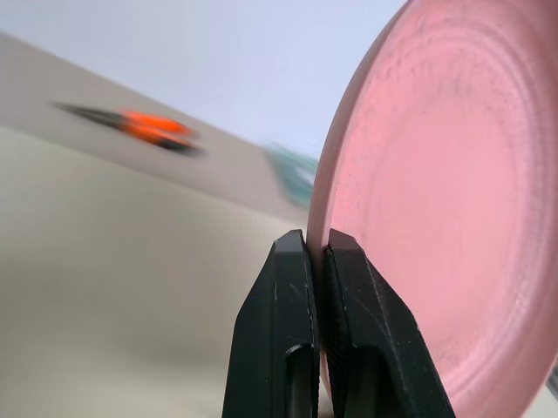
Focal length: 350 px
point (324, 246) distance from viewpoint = 83 millimetres
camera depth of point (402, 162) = 133 millimetres
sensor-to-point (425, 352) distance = 61 millimetres
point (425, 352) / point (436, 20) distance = 118 millimetres
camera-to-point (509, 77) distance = 162 millimetres
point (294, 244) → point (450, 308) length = 119 millimetres
